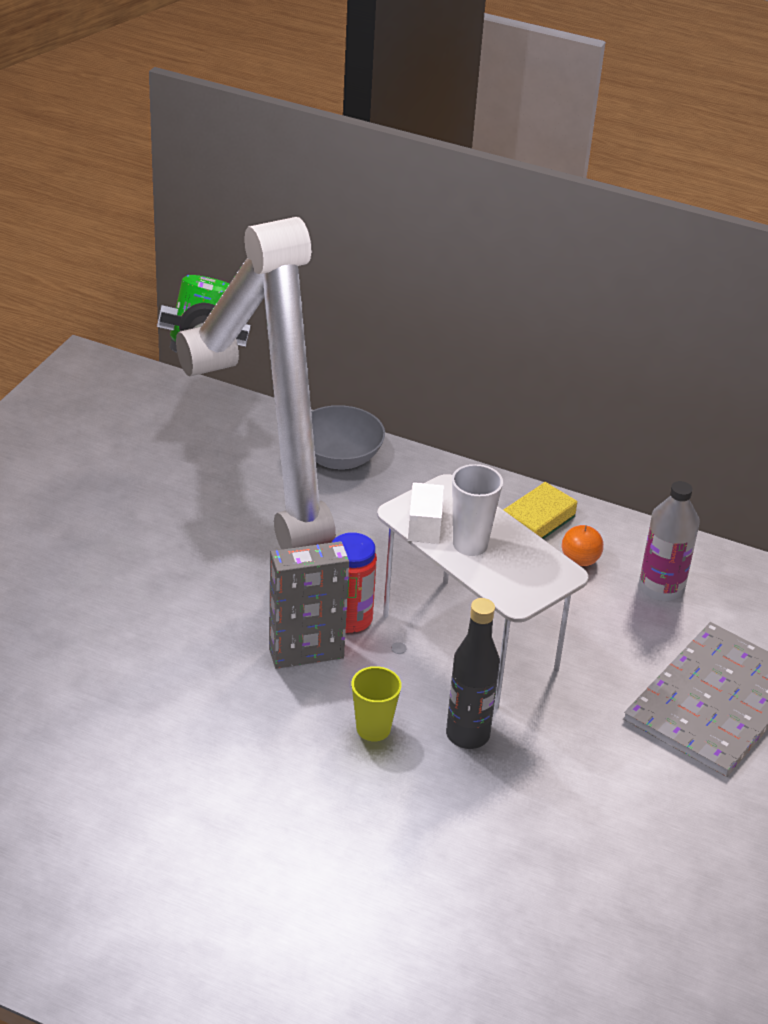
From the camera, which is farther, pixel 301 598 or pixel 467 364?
pixel 467 364

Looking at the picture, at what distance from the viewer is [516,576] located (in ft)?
7.63

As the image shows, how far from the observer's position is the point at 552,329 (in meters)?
2.98

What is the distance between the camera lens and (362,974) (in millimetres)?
2050

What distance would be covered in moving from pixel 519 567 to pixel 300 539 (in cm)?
31.8

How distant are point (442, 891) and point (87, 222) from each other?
2868 millimetres

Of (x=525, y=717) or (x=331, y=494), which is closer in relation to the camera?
(x=525, y=717)

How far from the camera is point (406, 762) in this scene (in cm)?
231.0

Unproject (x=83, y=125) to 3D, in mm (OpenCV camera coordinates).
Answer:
(-859, -1104, 5011)

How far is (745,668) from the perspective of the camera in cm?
246.0

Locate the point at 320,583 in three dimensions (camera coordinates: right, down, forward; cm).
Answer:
(-8.5, 9.6, 235.0)

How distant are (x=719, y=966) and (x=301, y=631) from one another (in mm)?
708

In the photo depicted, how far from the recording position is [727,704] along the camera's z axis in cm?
240.4

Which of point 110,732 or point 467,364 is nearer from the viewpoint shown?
point 110,732

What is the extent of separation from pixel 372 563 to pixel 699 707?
48.9 centimetres

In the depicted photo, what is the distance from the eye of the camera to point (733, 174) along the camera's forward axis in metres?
4.99

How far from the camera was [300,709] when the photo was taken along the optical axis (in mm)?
2374
